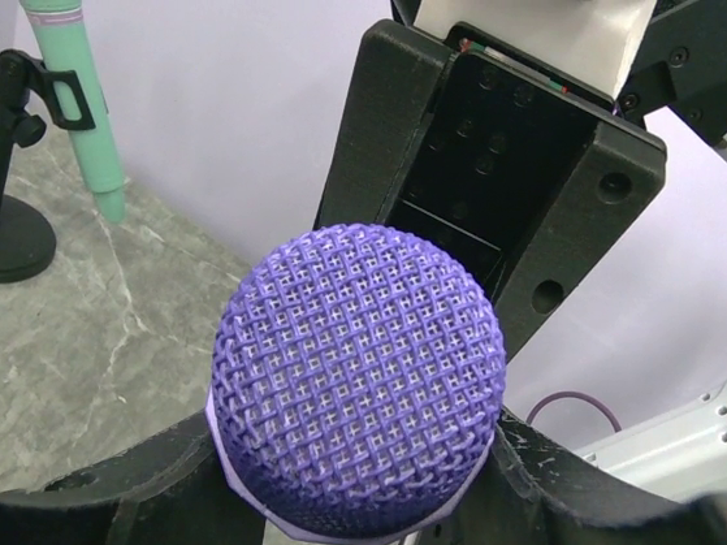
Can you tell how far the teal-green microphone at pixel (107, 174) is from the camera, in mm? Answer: 471 millimeters
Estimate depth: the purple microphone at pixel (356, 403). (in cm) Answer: 8.3 centimeters
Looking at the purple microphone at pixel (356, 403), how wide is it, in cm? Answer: 4.5 centimeters
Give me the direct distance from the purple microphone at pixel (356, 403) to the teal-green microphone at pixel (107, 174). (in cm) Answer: 47.2 centimeters
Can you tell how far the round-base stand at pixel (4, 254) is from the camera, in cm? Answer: 50.2 centimeters
